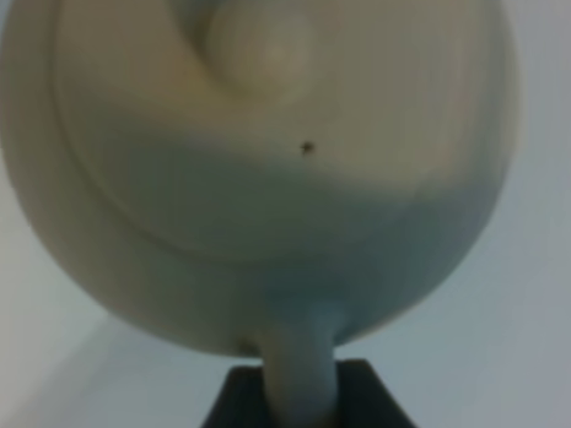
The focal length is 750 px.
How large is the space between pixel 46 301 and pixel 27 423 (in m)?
0.143

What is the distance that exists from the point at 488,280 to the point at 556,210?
2.35 inches

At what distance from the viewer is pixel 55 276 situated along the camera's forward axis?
396 millimetres

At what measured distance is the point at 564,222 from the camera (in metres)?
0.467

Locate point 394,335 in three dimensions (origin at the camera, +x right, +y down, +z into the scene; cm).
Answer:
(7.0, 7.8, 48.5)

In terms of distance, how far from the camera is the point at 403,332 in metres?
0.484

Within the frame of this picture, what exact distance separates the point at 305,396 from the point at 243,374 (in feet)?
0.041

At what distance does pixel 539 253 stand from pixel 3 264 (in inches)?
12.34

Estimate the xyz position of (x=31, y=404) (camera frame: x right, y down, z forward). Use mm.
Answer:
(-167, 125, 493)

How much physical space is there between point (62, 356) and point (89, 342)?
20 millimetres

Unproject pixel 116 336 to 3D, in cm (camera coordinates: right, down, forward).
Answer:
(-11.3, 8.2, 49.7)

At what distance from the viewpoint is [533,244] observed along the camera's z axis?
1.543ft

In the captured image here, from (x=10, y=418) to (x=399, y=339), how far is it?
25.7 cm

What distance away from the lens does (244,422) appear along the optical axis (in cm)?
9.6

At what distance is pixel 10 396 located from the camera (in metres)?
0.461

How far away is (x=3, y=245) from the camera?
1.095ft

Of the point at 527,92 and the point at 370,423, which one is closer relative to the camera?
the point at 370,423

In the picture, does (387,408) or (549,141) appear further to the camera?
(549,141)

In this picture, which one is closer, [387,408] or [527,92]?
[387,408]

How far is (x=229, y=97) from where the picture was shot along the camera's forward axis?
6.01 inches

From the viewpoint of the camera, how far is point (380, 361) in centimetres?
48.8
